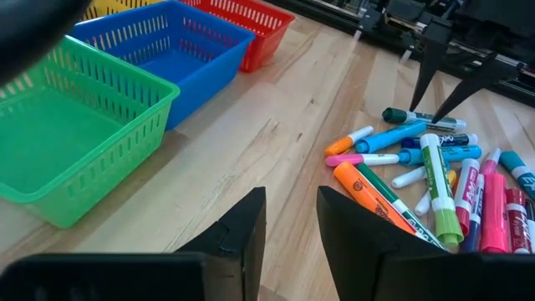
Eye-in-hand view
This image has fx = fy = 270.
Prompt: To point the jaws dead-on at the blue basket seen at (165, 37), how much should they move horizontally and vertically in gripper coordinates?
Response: left by 0.135 metres / up by 0.076 metres

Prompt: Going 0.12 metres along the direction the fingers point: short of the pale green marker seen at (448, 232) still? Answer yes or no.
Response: no

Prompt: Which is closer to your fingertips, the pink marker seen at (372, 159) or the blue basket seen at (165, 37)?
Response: the pink marker

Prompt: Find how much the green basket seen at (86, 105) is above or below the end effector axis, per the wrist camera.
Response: up by 0.015 metres

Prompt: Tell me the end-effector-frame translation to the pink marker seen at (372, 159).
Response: right by 0.092 metres / down by 0.042 metres / forward by 0.155 metres

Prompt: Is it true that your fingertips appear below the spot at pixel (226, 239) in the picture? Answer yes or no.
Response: no

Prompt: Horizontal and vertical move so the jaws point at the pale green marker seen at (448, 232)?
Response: right by 0.130 metres / down by 0.075 metres

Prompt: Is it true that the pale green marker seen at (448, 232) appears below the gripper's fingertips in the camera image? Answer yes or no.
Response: yes

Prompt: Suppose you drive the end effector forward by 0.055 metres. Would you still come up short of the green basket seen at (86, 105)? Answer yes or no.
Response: yes

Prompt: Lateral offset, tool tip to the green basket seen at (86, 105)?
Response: left by 0.166 metres

